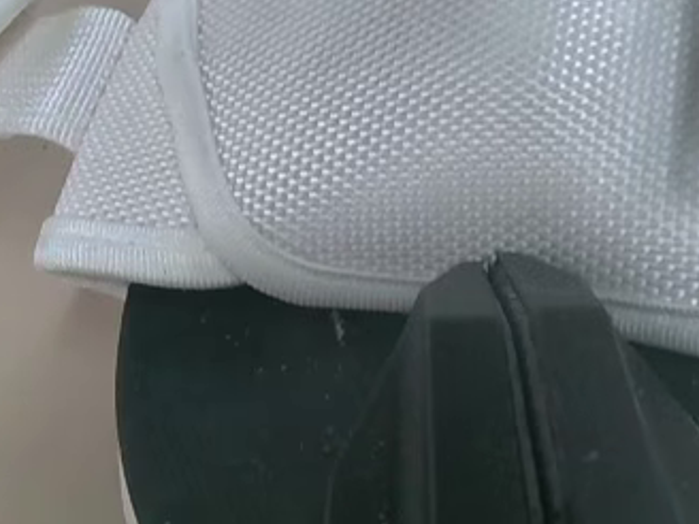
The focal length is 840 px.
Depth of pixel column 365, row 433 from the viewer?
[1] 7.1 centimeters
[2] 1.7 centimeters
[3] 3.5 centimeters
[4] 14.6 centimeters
1
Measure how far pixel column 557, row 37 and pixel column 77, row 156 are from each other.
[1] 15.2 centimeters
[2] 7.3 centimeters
2
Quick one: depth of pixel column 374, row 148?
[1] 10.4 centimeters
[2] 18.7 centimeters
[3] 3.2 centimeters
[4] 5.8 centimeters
1
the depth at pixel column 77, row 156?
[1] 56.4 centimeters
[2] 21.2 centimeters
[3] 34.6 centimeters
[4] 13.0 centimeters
4
